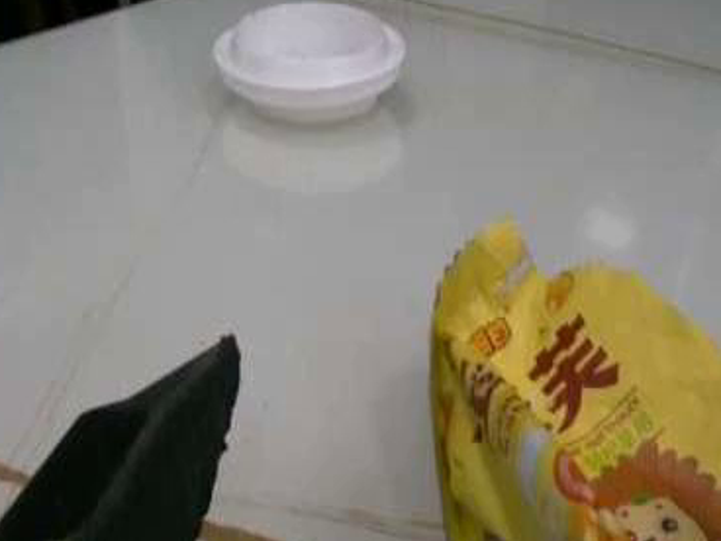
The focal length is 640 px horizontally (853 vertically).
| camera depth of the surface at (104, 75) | 0.328 m. |
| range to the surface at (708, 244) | 0.228 m. |
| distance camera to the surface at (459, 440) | 0.133 m. |
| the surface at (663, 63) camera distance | 0.376 m. |
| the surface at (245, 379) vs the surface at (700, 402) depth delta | 0.058 m. |
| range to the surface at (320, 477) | 0.152 m. |
